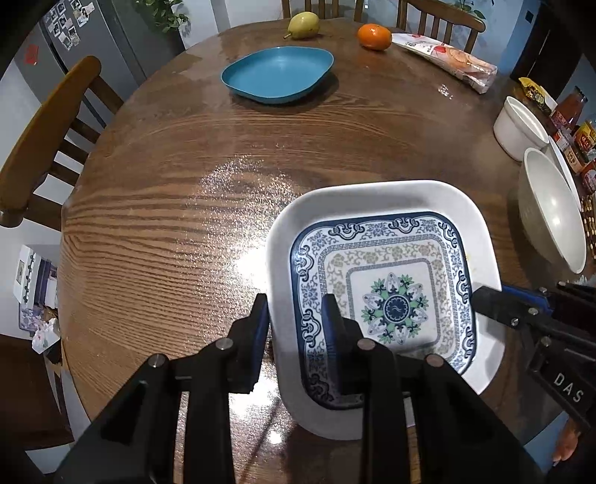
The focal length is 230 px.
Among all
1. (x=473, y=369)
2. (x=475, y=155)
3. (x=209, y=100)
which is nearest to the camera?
(x=473, y=369)

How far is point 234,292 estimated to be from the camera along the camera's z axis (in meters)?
0.153

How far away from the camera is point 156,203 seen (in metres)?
0.181

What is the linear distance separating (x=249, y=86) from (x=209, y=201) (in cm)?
16.5

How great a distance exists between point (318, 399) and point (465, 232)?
0.479ft

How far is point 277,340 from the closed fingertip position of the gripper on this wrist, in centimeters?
2.7

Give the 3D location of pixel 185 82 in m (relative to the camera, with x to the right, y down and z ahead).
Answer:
(-0.180, -0.255, 0.260)

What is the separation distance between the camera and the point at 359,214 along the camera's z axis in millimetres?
144

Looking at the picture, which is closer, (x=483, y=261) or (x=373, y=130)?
(x=483, y=261)

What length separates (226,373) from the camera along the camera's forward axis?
0.215ft

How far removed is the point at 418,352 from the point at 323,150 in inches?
6.97

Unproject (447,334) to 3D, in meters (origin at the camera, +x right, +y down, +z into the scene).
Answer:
(0.095, 0.058, 0.116)

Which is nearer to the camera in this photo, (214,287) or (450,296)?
(450,296)

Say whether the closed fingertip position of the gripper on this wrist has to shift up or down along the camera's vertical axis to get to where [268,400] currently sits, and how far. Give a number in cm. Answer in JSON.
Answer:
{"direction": "down", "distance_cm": 7.1}

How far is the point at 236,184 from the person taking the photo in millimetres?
183

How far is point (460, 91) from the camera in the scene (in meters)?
0.246

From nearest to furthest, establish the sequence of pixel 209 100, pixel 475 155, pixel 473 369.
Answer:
pixel 473 369 → pixel 475 155 → pixel 209 100

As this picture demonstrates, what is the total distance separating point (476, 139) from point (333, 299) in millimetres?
281

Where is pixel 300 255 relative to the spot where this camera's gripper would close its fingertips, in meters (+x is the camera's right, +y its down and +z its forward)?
(0.001, -0.028, 0.007)

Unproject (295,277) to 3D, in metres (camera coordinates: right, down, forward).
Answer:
(-0.002, 0.020, 0.132)

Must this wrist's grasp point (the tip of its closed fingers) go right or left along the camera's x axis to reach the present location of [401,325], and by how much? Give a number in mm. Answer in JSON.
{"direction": "right", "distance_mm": 62}

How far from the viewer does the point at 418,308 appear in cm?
12.4

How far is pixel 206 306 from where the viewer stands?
15.0 cm

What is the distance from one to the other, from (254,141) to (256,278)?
130 millimetres

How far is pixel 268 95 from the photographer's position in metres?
0.220

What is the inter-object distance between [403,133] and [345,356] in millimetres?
222
